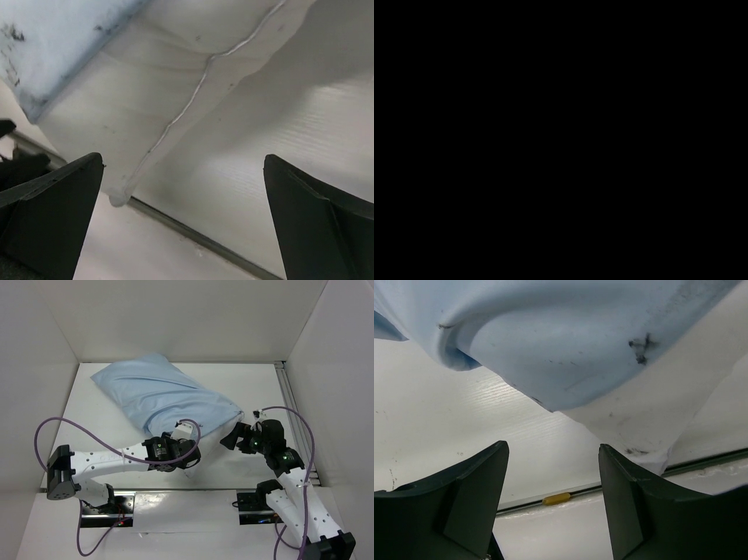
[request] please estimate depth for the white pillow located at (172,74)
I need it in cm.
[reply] Roughly 16.4 centimetres.
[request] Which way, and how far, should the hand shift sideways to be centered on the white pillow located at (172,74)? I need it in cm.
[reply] 0.6 centimetres left, more or less.
